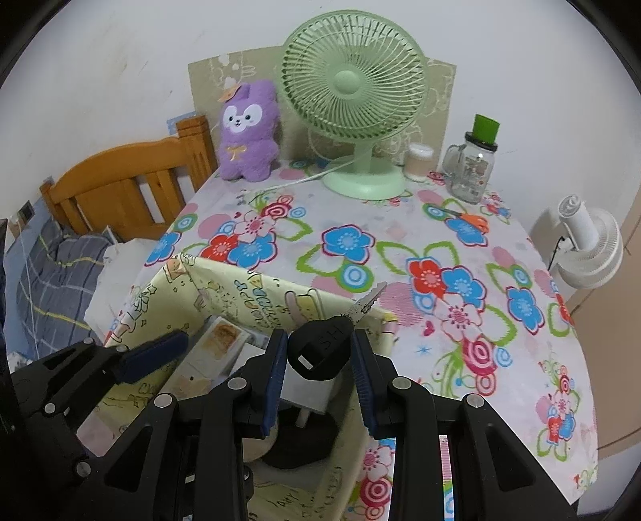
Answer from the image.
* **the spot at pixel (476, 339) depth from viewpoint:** 24.0 centimetres
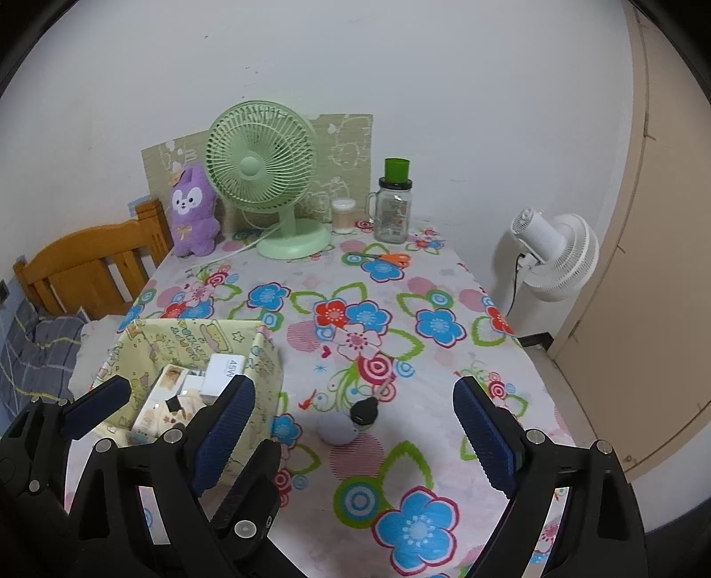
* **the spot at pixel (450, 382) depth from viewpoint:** 32.5 centimetres
